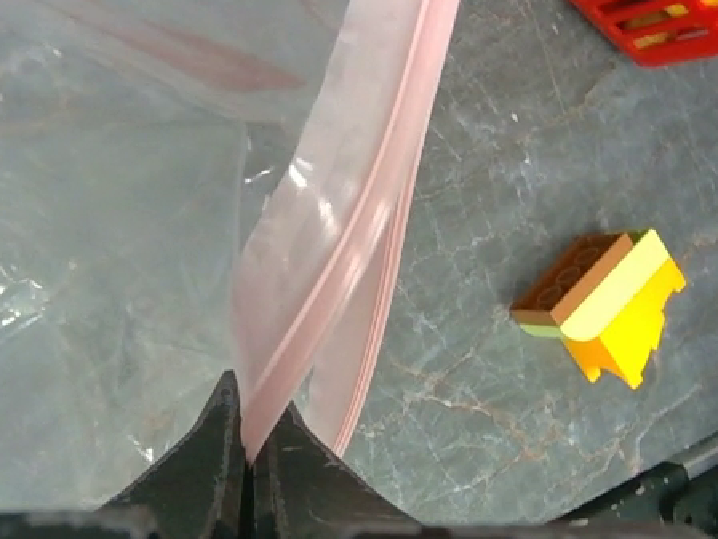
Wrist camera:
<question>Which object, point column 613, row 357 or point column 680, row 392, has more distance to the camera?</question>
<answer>Point column 680, row 392.</answer>
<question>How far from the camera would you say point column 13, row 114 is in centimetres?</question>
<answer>27.3 centimeters.</answer>
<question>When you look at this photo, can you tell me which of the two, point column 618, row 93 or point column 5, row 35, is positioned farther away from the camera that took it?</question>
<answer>Point column 618, row 93.</answer>
